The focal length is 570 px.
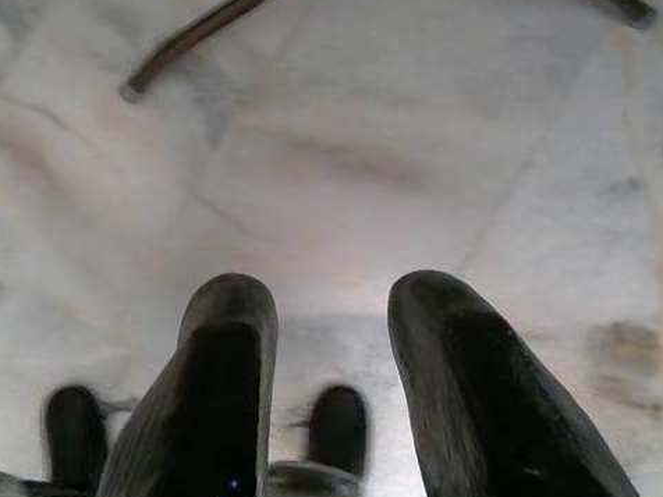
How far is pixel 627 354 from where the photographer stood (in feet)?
2.121

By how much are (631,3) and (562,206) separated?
0.251 meters

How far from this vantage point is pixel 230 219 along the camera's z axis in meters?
0.665

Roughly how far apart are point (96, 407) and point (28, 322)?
0.467 ft

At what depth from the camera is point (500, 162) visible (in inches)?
26.37

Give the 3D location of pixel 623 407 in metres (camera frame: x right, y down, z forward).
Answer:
(0.330, 0.181, 0.639)

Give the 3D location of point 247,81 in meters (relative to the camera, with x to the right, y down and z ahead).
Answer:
(-0.102, -0.202, 0.683)

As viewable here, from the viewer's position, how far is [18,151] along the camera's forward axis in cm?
68.6

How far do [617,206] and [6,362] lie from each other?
0.748 m

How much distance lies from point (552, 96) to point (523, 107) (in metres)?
0.037

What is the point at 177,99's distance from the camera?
26.93 inches

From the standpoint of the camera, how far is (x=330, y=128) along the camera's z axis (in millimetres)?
675

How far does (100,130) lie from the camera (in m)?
0.684

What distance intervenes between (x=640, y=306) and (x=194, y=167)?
0.546m

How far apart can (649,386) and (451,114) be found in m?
0.385

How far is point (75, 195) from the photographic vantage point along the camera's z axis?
2.215ft

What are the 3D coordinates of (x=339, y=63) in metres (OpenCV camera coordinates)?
(0.009, -0.222, 0.683)

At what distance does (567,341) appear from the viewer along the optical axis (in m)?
0.646
